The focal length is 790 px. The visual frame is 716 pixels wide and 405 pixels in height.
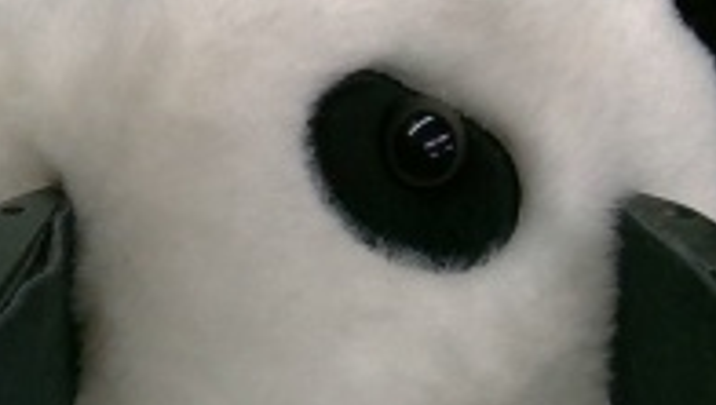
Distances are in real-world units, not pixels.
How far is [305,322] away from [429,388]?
1.8 cm

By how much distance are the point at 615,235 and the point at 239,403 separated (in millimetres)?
49

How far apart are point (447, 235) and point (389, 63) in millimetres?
24

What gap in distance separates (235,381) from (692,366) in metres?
0.051

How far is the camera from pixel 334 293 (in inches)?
3.92

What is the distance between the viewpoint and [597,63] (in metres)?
0.101

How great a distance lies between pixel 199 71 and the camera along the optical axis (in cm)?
10.1

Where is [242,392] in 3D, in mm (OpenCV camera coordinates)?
(-15, 24, 98)

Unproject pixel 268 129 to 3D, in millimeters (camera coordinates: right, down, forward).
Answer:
(-12, -9, 100)

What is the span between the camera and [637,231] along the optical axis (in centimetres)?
8.9

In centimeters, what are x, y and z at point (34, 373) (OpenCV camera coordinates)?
(-3.2, 1.7, 7.5)

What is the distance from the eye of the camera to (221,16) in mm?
102

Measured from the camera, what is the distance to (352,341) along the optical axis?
0.325 feet

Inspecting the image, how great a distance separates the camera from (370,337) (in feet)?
0.327

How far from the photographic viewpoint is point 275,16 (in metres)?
0.102

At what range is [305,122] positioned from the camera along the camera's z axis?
0.333 ft

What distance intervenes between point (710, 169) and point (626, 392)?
0.029m
